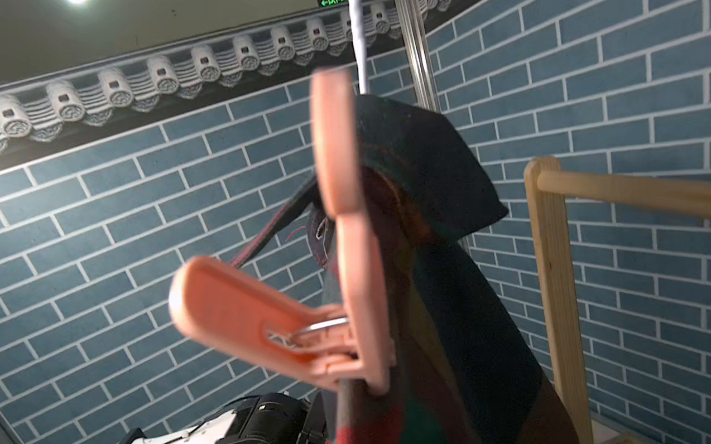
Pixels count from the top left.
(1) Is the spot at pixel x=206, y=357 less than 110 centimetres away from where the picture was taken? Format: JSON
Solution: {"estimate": true}
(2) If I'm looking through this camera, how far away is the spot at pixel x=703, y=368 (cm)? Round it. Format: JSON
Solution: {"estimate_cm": 63}
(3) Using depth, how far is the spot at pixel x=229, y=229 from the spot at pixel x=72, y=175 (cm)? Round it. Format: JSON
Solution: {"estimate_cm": 27}
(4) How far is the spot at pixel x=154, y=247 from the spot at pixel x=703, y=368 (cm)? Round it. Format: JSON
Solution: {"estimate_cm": 97}
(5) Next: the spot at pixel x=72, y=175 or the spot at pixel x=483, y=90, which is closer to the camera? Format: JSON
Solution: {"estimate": "spot at pixel x=72, y=175"}
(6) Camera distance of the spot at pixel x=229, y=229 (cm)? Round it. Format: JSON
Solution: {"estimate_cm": 74}
